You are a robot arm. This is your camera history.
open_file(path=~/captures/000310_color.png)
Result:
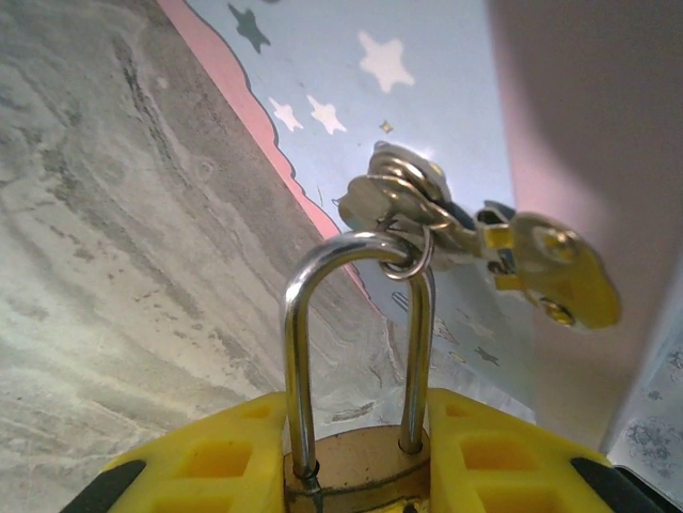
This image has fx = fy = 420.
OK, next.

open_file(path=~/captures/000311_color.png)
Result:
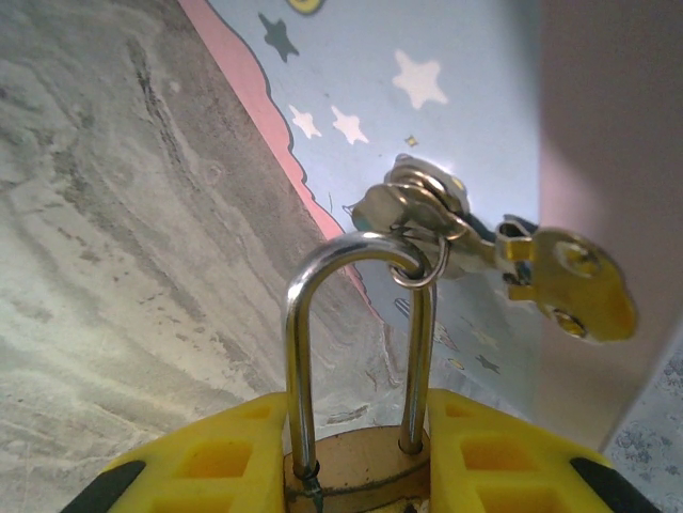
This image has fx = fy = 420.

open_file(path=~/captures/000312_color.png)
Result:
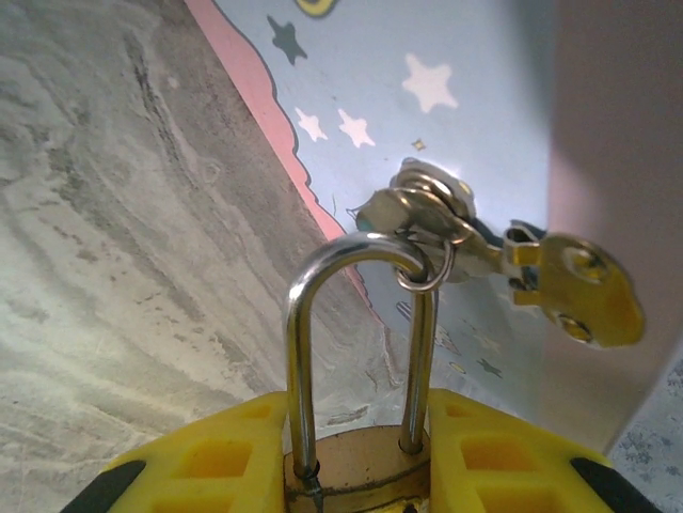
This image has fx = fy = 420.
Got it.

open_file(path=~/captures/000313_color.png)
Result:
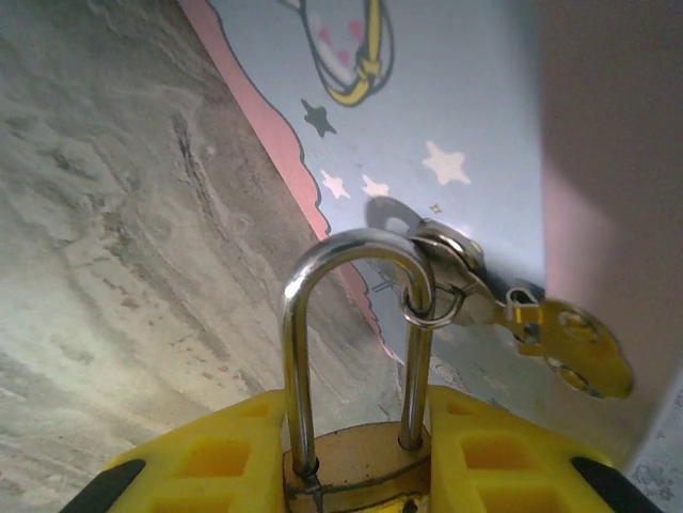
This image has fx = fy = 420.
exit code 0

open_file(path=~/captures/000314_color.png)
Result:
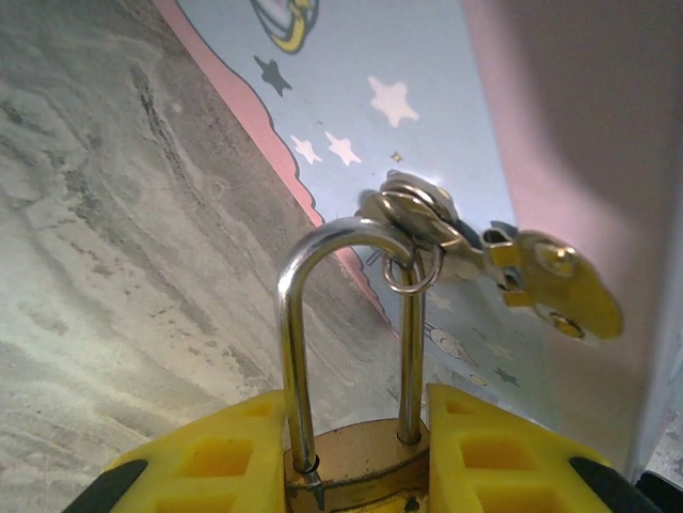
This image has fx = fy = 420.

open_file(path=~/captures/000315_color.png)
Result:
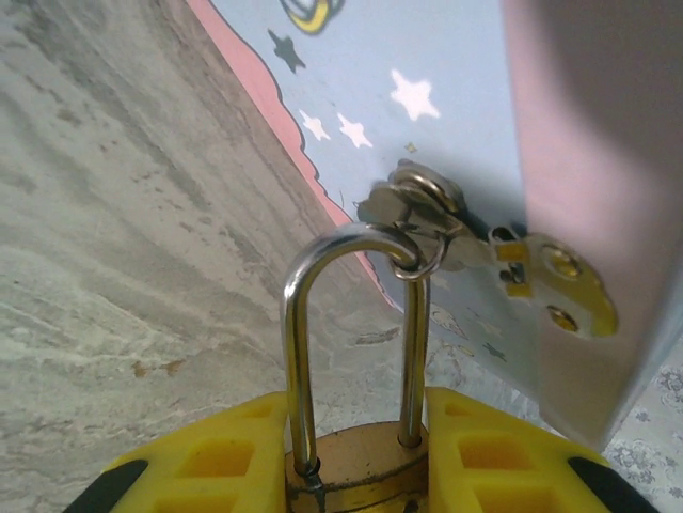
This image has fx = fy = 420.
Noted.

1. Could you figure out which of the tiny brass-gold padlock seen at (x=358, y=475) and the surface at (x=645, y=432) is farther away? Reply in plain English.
The surface at (x=645, y=432), it's more distant.
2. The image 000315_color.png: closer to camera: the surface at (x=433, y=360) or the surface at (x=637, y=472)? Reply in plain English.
The surface at (x=433, y=360) is closer.
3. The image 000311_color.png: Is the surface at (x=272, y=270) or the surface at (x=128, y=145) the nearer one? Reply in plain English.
It looks like the surface at (x=128, y=145) is nearer.
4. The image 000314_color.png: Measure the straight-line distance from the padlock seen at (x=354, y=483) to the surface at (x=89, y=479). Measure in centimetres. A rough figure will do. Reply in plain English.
~6cm
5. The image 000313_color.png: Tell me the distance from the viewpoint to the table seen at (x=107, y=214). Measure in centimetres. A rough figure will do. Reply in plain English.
It's 7cm away.
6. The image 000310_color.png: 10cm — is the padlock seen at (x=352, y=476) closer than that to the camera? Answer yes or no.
yes
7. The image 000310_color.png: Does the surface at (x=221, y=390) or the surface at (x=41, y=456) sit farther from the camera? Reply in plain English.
The farther one is the surface at (x=221, y=390).
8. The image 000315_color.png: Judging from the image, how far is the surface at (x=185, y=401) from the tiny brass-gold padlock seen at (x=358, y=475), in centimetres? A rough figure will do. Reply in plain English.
Best guess: 5cm.
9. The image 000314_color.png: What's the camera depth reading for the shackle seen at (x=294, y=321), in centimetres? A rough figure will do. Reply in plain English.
It's 6cm away.
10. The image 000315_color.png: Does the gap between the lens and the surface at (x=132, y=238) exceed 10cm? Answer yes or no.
no
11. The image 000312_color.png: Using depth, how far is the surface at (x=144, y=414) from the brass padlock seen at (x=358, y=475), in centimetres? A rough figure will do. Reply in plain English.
It's about 5cm.
